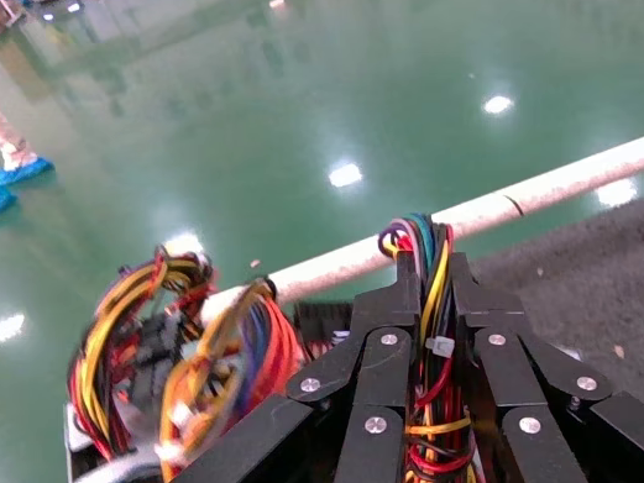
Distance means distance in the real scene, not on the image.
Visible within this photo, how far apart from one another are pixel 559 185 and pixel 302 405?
380 millimetres

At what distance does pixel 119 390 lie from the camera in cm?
26.6

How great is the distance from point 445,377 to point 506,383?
1.56 inches

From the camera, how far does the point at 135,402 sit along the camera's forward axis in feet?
0.863

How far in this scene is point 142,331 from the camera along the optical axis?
0.276 m

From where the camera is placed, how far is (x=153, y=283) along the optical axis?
0.948 feet

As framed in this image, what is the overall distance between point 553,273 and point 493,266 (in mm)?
50

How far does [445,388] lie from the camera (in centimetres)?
13.5

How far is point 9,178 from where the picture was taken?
9.402 ft

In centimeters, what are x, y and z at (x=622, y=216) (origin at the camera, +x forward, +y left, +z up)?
(44.3, -26.3, 2.2)

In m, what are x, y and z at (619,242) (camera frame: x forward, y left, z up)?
(0.421, -0.249, -0.001)

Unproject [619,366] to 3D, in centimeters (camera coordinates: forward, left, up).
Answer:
(34.0, -20.3, -8.5)

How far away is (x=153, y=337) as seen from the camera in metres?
0.272

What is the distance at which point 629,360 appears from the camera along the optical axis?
1.117ft

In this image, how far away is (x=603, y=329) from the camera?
1.196ft
